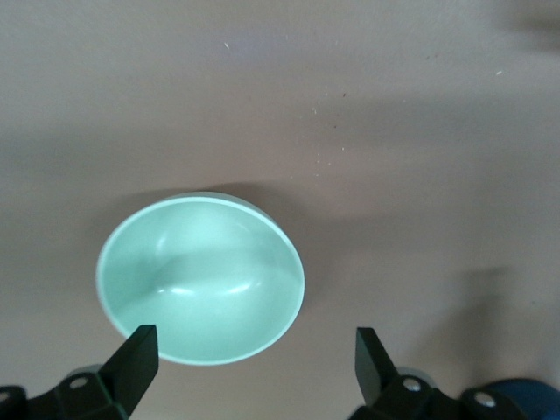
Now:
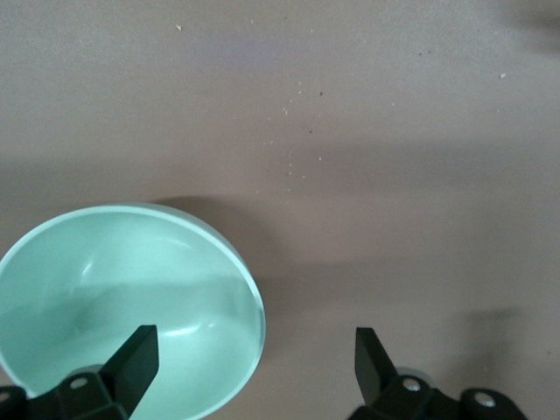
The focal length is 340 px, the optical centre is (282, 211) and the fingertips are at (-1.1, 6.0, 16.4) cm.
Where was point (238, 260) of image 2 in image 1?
[276, 227]
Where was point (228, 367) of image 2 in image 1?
[272, 317]
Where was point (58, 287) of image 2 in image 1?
[139, 258]
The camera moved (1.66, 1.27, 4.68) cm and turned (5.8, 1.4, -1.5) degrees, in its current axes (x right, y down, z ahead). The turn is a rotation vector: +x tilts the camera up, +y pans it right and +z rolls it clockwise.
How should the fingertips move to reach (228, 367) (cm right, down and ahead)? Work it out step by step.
Match in image 1: (272, 317)
Lens distortion: small
Corrected for the turn = (272, 317) rotated by (-5.8, -1.4, 1.5) degrees = (260, 356)
Shift in x = 260 - 228 = 32 px
Pixels from centre = 260 - 282 = -22 px
Depth = (focal length * move right - pixels from centre * move ahead) / shift = (340 * 1.66 - (-22) * 4.68) / 32 = (564.4 - (-102.96)) / 32 = 667.36 / 32 = 20.9 cm
Right of the camera: about -3.3 cm
Down from the camera: about 9.7 cm
From the fingertips = (right, down, depth) - fingertips = (-3.3, 9.7, 20.9) - (-1.1, 6.0, 16.4) = (-2.2, 3.7, 4.5) cm
Between the fingers? no
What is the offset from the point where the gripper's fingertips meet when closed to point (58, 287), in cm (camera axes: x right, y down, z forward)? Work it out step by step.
Match in image 1: (139, 258)
Lens distortion: small
Corrected for the turn = (139, 258) rotated by (-5.8, -1.4, 1.5) degrees = (125, 290)
Shift in x = 125 - 58 = 67 px
Pixels from centre = 125 - 282 = -157 px
Depth = (focal length * move right - pixels from centre * move ahead) / shift = (340 * 1.66 - (-157) * 4.68) / 67 = (564.4 - (-734.76)) / 67 = 1299.16 / 67 = 19.4 cm
Right of the camera: about -13.0 cm
Down from the camera: about 4.4 cm
From the fingertips = (right, down, depth) - fingertips = (-13.0, 4.4, 19.4) - (-1.1, 6.0, 16.4) = (-11.9, -1.6, 3.0) cm
Between the fingers? no
